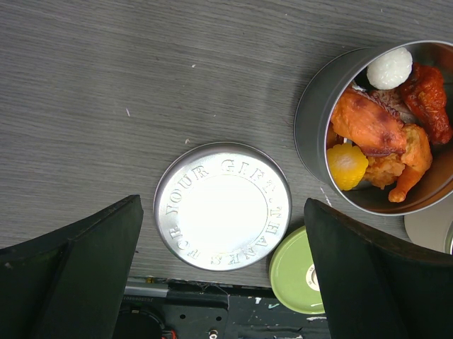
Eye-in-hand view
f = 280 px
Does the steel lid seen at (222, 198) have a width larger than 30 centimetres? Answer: no
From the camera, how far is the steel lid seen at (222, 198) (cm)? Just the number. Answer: 25.7
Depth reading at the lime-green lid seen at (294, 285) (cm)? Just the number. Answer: 29.9
